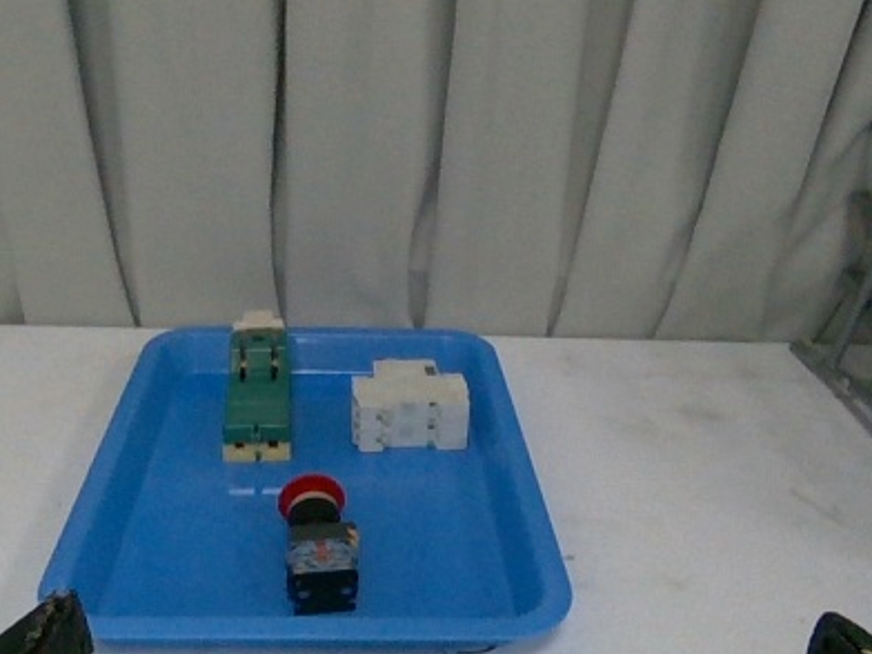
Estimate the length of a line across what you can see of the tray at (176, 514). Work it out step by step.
Real size ≈ 26.7 cm
Opposite edges: (85, 482), (538, 490)
Size in the image = sqrt((538 - 85)^2 + (490 - 482)^2) = 453 px
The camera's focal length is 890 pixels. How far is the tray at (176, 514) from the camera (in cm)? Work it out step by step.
Distance from the camera = focal length * real size / size in the image = 890 * 26.7 / 453 = 52.5 cm
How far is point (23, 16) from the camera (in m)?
0.610
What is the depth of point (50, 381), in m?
0.692
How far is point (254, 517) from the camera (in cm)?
54.7
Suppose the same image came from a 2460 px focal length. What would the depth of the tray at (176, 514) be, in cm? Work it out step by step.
Distance from the camera = focal length * real size / size in the image = 2460 * 26.7 / 453 = 145.0 cm
